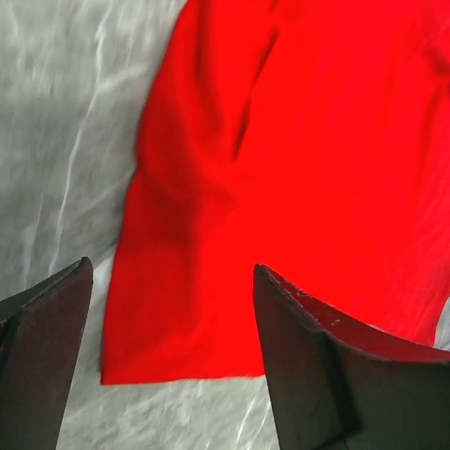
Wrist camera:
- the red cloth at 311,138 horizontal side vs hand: right
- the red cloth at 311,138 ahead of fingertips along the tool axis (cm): 13.1
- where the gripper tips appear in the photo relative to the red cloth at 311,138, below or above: below
